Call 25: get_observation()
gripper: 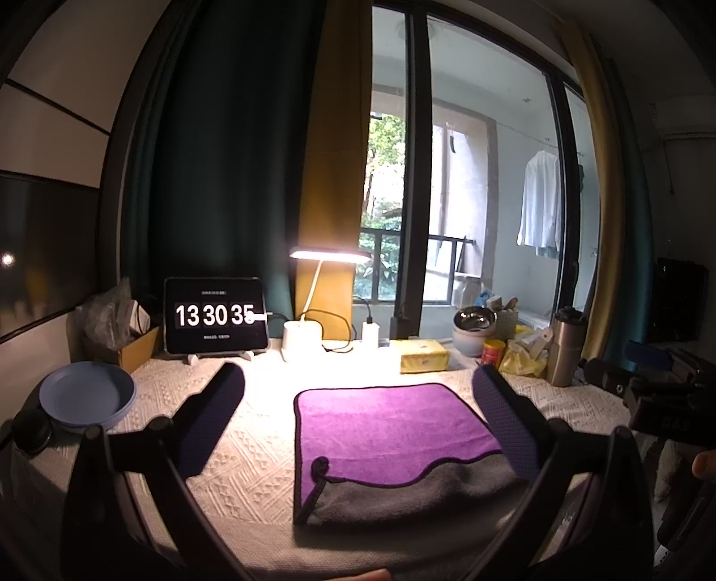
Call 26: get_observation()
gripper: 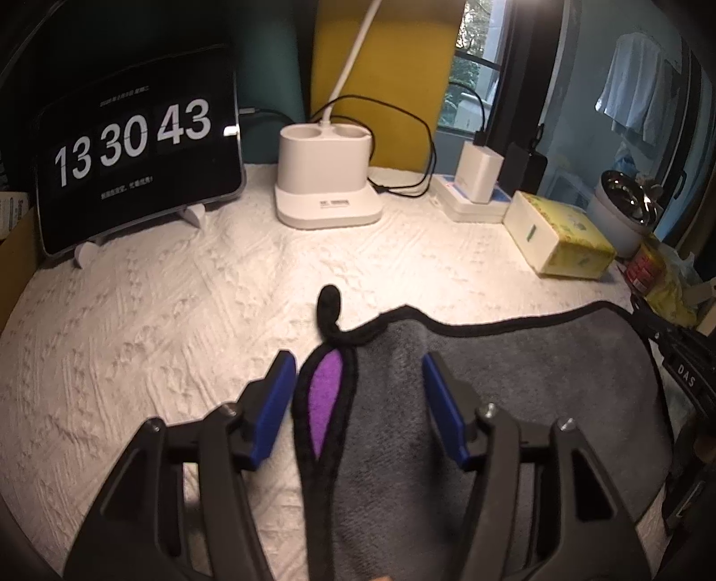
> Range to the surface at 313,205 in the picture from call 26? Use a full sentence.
The distance between the lens and the surface at 313,205 in the picture from call 26 is 10 inches.
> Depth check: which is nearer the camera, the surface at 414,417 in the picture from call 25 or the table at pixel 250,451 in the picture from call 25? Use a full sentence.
Between the surface at 414,417 in the picture from call 25 and the table at pixel 250,451 in the picture from call 25, the one that comes first in depth is the table at pixel 250,451 in the picture from call 25.
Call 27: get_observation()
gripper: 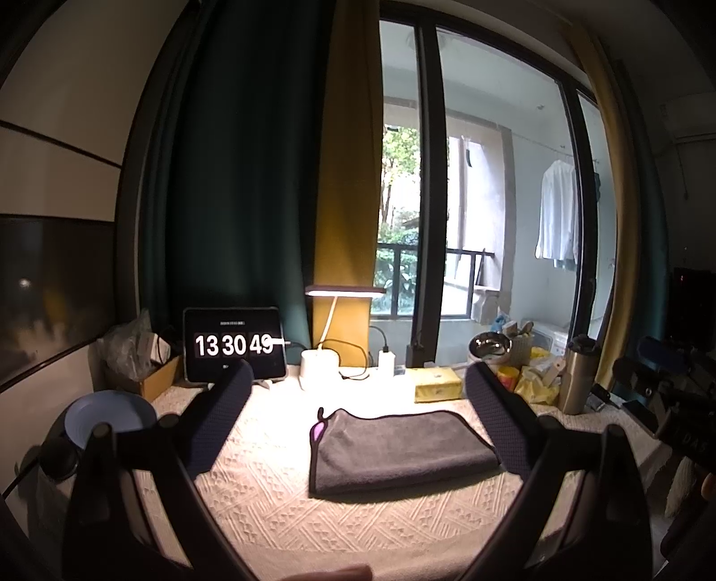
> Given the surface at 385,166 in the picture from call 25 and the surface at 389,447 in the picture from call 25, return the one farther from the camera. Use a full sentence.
Between the surface at 385,166 in the picture from call 25 and the surface at 389,447 in the picture from call 25, the object deeper in the scene is the surface at 385,166 in the picture from call 25.
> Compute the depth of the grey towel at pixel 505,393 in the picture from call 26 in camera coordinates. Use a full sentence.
The camera sees the grey towel at pixel 505,393 in the picture from call 26 at a depth of 5 inches.
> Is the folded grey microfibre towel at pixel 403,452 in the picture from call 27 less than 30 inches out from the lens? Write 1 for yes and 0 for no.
1
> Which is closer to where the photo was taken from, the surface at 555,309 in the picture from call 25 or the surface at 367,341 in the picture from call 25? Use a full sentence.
Checking the surface at 555,309 in the picture from call 25 against the surface at 367,341 in the picture from call 25, the one with less depth is the surface at 367,341 in the picture from call 25.
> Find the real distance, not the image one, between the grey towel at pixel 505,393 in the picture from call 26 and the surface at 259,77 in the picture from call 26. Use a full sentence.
Measured point to point, the grey towel at pixel 505,393 in the picture from call 26 and the surface at 259,77 in the picture from call 26 are 14 inches apart.
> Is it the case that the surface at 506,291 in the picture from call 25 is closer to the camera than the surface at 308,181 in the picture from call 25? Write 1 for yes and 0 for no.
0
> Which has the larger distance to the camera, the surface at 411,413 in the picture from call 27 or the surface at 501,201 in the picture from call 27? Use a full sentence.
Out of the surface at 411,413 in the picture from call 27 and the surface at 501,201 in the picture from call 27, the one further from the camera is the surface at 501,201 in the picture from call 27.
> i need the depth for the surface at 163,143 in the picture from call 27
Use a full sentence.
The camera is separated from the surface at 163,143 in the picture from call 27 by 19 inches.
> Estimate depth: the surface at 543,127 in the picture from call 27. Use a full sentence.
From the lens, the surface at 543,127 in the picture from call 27 is about 75 inches away.
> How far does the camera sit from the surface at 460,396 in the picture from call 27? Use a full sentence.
The surface at 460,396 in the picture from call 27 appears at a camera distance of 23 inches.
